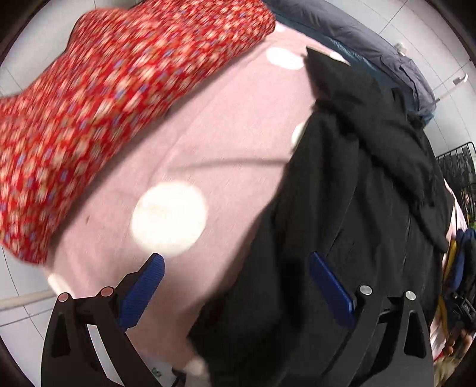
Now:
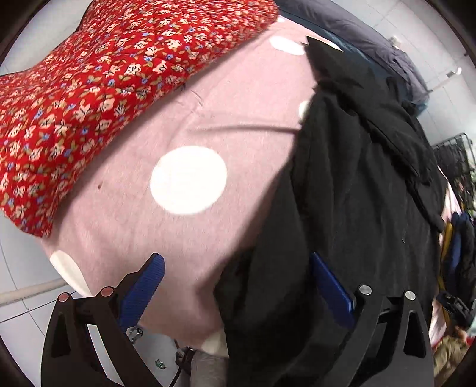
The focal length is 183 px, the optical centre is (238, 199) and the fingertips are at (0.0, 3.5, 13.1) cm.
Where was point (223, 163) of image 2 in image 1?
[204, 201]
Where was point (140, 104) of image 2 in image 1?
[117, 141]
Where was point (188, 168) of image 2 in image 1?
[168, 207]
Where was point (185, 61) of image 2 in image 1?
[162, 89]
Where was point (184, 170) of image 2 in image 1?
[164, 209]
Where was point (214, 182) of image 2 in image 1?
[194, 222]
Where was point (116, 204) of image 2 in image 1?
[101, 240]
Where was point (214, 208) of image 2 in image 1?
[193, 250]
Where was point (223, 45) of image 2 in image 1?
[207, 66]
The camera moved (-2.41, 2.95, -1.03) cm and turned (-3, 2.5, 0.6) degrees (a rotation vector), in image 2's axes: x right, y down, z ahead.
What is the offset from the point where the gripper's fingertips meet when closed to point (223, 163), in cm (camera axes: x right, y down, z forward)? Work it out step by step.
Match in image 1: (204, 201)
Lens distortion: small
Without the rotation = (204, 201) rotated by (3, -2.5, -0.6) degrees = (196, 192)
Shift in y = 192 - 163 = 29 px
Pixels from centre = 192 - 199 = -7 px
Depth = (focal length * move down - pixels from centre * move ahead) / shift = (183 * 2.95 - (-7) * (-1.03)) / 29 = (539.85 - 7.21) / 29 = 532.64 / 29 = 18.4 cm
Right of the camera = (x - centre x) * depth / focal length = (223 - 238) * 18.4 / 183 = -1.5 cm
Down from the camera = (y - centre y) * depth / focal length = (163 - 199) * 18.4 / 183 = -3.6 cm
From the fingertips = (right, down, depth) - fingertips = (-1.5, -3.6, 18.4) - (0.0, 3.5, 13.1) = (-1.5, -7.1, 5.3) cm
Between the fingers? no
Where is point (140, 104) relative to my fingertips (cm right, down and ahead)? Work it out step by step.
Match in image 1: (117, 141)
Lens distortion: too large to triangulate
Estimated depth ≈ 13.9 cm
Right of the camera ≈ -9.4 cm
Down from the camera ≈ -9.2 cm
From the fingertips = (right, down, depth) - fingertips = (-9.4, -9.2, 13.9) - (0.0, 3.5, 13.1) = (-9.4, -12.7, 0.8) cm
Between the fingers? no
